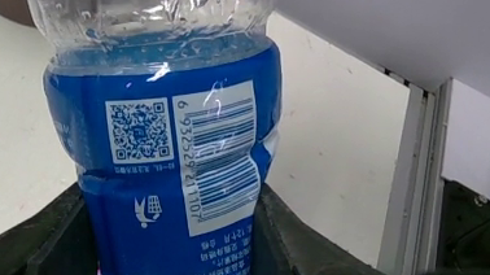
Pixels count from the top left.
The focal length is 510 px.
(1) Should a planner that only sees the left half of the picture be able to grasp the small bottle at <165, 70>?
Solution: yes
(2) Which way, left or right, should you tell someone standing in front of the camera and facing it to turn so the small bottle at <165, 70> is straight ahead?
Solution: right
